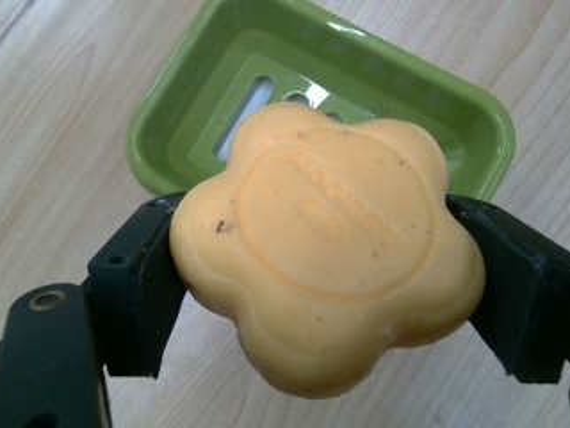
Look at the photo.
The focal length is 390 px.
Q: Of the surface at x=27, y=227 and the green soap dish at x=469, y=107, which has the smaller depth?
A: The green soap dish at x=469, y=107 is the nearer one.
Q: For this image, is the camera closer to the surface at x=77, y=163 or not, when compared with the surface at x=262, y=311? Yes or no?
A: no
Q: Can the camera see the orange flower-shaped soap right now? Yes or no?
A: yes
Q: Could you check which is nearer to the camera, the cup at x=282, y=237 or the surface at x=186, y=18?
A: I don't see the cup anywhere in the frame.
